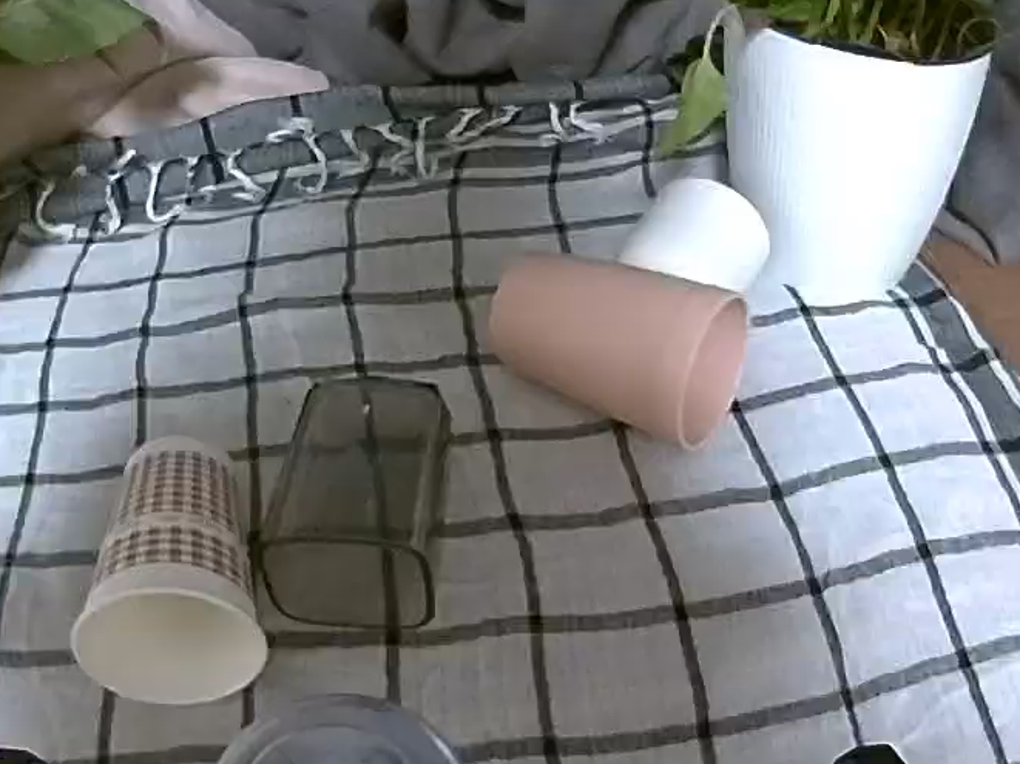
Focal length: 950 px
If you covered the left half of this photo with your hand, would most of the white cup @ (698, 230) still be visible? Yes
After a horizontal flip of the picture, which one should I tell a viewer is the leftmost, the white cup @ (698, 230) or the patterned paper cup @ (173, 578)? The white cup
